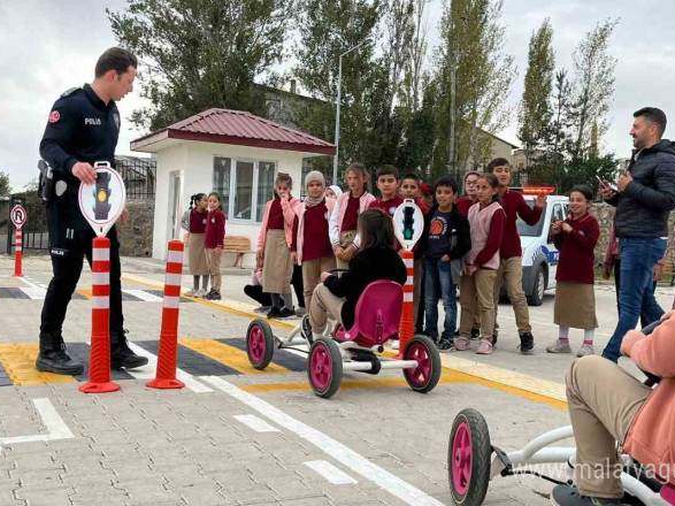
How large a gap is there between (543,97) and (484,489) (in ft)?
128

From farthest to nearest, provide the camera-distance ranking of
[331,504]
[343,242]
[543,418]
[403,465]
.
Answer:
[343,242], [543,418], [403,465], [331,504]

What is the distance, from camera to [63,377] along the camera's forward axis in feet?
17.9

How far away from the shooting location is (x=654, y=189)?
642cm

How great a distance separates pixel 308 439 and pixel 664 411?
2.29 m

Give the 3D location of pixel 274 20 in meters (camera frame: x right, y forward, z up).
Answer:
(-3.04, 35.23, 11.17)

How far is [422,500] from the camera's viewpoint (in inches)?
131

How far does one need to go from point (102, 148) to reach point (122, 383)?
1.80 metres

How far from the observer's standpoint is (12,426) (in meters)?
4.17

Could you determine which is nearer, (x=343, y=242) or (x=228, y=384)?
(x=228, y=384)

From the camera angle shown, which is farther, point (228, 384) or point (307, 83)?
point (307, 83)

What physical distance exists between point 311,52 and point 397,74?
14.1 feet

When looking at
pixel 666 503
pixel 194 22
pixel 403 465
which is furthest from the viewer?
pixel 194 22

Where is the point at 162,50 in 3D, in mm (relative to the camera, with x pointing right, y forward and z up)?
(-8293, 34645, 9625)

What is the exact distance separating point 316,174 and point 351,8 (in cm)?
2854

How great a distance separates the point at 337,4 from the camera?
3524 centimetres

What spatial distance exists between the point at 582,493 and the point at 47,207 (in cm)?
443

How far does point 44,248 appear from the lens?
2360cm

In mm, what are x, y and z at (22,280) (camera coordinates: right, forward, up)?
(-6019, 13867, -516)

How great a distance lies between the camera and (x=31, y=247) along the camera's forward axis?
2361 cm

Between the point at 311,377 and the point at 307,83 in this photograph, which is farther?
the point at 307,83

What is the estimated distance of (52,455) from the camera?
3682mm

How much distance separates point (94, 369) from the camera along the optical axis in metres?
5.09
